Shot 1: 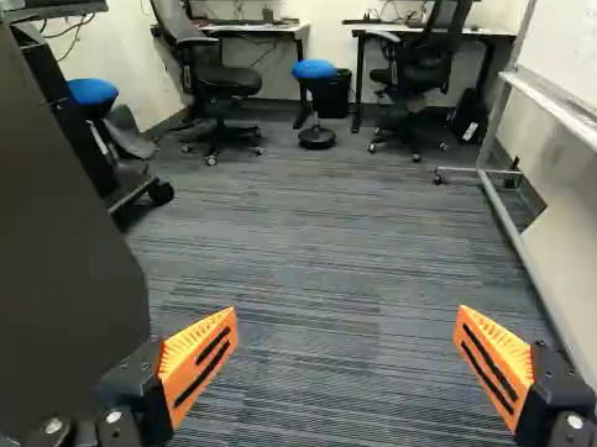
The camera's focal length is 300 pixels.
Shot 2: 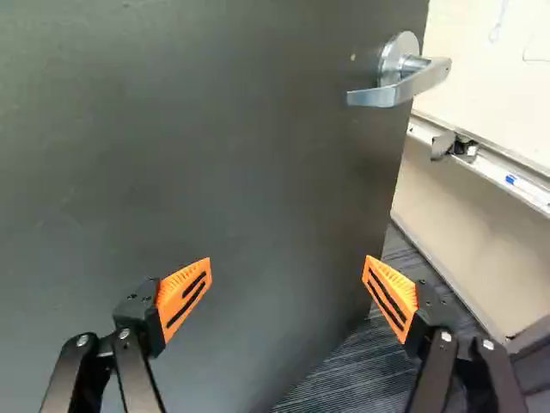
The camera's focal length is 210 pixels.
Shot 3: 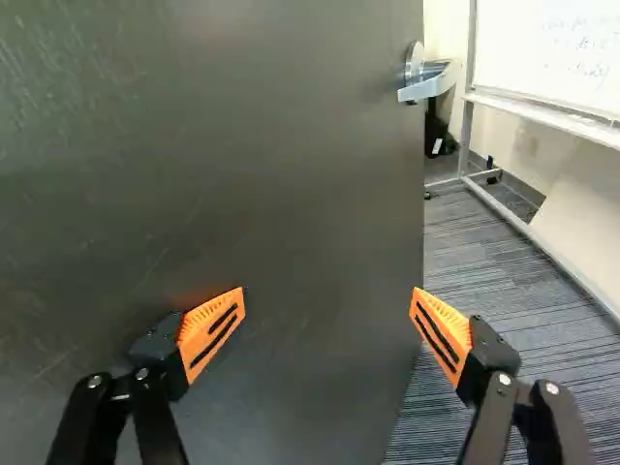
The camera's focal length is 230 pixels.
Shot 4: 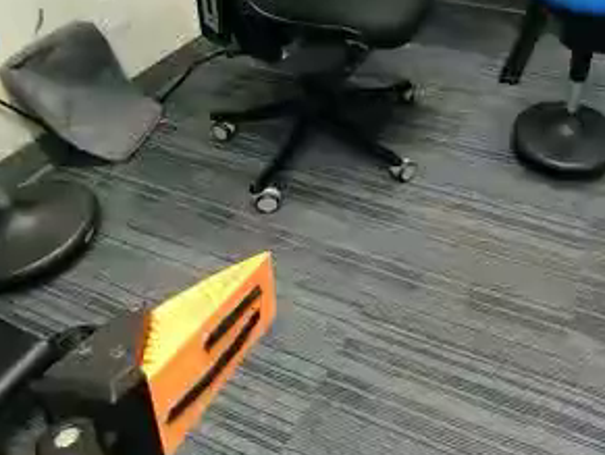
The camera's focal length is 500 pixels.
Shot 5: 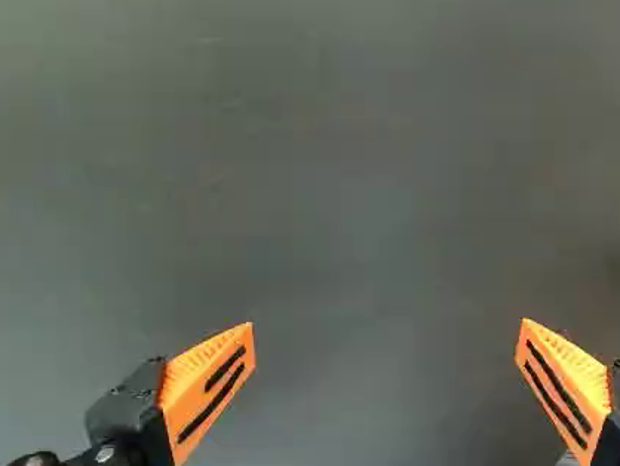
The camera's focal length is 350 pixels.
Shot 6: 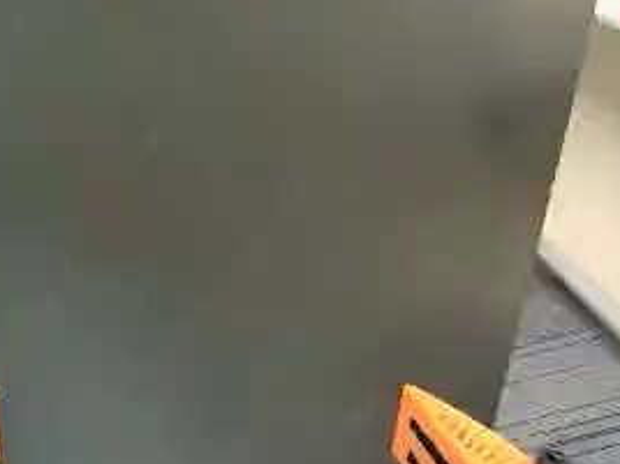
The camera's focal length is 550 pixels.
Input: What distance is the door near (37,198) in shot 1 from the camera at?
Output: Estimated at 74 centimeters.
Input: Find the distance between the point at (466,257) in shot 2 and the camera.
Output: 89 centimeters.
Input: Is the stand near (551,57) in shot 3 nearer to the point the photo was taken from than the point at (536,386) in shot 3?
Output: No
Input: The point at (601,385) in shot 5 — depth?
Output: Around 11 centimeters.
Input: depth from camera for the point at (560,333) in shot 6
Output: Roughly 133 centimeters from the viewpoint.
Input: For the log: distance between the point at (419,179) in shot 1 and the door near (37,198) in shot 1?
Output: approx 189 centimeters
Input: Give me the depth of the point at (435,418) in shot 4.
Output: I'd estimate 96 centimeters.
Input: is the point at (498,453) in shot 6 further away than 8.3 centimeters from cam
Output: Yes
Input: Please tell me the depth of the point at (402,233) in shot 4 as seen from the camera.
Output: The point at (402,233) in shot 4 sits about 126 centimeters away.
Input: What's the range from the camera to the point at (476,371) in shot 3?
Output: Somewhere near 11 centimeters.
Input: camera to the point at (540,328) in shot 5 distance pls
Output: Around 14 centimeters.
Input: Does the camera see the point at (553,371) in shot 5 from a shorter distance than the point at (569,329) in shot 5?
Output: Yes
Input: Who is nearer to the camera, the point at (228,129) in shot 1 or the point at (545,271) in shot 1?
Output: Should be the point at (545,271) in shot 1.
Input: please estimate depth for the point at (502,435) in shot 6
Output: Estimated at 114 centimeters.
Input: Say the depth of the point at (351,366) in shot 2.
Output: Maybe 84 centimeters.
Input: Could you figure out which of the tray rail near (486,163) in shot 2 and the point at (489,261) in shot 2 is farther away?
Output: The point at (489,261) in shot 2 is farther.
